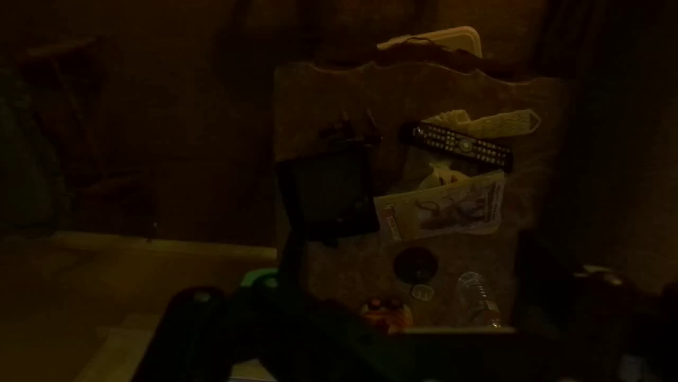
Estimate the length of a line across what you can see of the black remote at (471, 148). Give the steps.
Actual size ≈ 20.8 cm
Opposite edges: (402, 129), (513, 160)
Size in the image = √((513 − 402)² + (160 − 129)²) = 115 px
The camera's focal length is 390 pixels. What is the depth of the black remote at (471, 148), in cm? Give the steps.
Distance = focal length × actual size / size in the image = 390 × 20.8 / 115 = 70.5 cm
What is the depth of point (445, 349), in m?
0.088
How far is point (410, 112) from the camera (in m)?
0.707
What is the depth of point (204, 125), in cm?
131.2
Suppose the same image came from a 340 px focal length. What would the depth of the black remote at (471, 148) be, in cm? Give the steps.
Distance = focal length × actual size / size in the image = 340 × 20.8 / 115 = 61.5 cm
